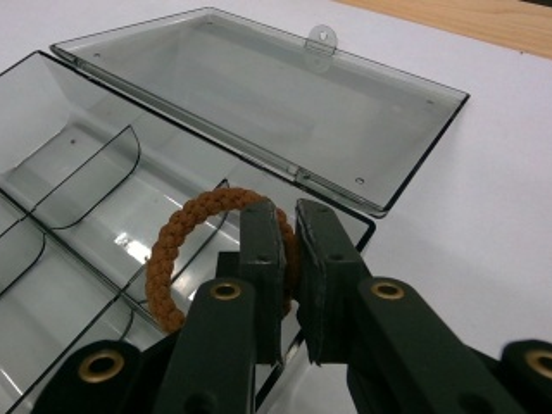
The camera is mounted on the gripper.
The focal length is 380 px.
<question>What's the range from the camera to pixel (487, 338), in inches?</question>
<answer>5.5 inches</answer>
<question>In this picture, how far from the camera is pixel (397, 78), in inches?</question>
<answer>8.5 inches</answer>
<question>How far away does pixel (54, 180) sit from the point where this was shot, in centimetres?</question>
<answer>18.6 centimetres</answer>
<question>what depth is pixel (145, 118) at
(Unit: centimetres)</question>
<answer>15.7 centimetres</answer>
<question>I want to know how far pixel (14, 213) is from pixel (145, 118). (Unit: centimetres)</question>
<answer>8.7 centimetres</answer>
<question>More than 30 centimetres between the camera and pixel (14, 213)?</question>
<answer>No</answer>
